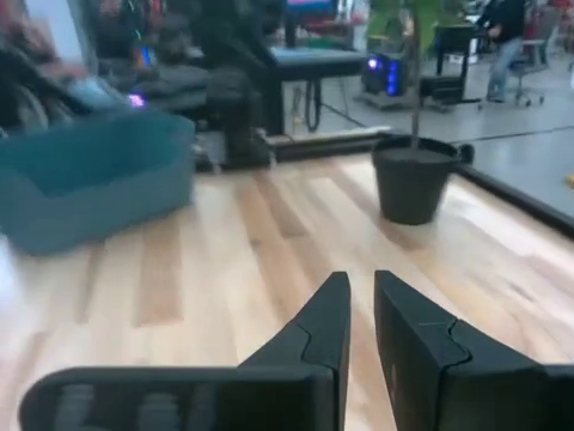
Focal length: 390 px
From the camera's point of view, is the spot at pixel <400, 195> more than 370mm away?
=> Yes
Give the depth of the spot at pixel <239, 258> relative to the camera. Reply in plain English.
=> The spot at pixel <239, 258> sits about 485mm away.
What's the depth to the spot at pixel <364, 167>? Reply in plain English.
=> That's 749mm.
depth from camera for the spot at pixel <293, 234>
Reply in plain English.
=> It's roughly 533mm from the lens.
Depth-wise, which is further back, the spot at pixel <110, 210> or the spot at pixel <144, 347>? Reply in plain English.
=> The spot at pixel <110, 210> is the farther one.
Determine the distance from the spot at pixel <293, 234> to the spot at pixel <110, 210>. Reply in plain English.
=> About 241mm apart.
